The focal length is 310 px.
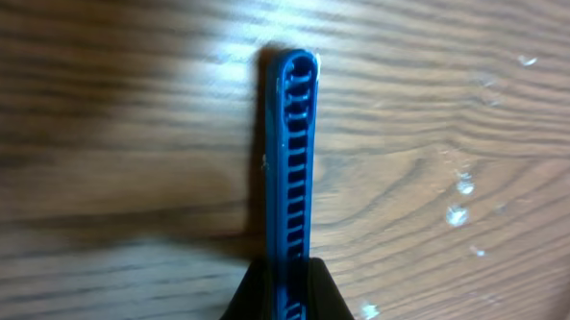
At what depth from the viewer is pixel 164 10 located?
0.224ft

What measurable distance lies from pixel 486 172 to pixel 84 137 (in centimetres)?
13.9

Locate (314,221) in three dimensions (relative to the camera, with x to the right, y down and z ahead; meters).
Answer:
(0.010, 0.021, 0.104)

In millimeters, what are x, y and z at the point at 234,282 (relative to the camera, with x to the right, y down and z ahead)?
(-17, 40, 103)

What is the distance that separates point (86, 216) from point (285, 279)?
0.056m

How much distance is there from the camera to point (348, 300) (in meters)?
0.126

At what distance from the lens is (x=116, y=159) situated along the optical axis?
0.077 m

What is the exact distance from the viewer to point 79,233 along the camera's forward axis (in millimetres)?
81

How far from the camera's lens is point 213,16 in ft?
0.236

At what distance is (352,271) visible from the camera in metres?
0.120

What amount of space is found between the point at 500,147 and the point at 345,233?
0.072 metres

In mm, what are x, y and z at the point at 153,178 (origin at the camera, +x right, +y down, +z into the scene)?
(-34, 5, 81)

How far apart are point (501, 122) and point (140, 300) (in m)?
0.140

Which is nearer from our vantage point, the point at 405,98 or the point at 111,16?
the point at 111,16

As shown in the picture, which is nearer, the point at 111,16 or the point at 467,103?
the point at 111,16

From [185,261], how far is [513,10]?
131 mm

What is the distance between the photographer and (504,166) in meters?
0.126

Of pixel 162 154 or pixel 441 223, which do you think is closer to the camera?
pixel 162 154

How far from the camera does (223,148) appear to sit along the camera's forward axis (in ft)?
0.278

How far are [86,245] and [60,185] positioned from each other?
0.018 m

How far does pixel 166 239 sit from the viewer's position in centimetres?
8.9

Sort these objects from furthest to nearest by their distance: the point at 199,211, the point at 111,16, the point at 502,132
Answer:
the point at 502,132
the point at 199,211
the point at 111,16

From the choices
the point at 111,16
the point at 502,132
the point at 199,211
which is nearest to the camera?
the point at 111,16
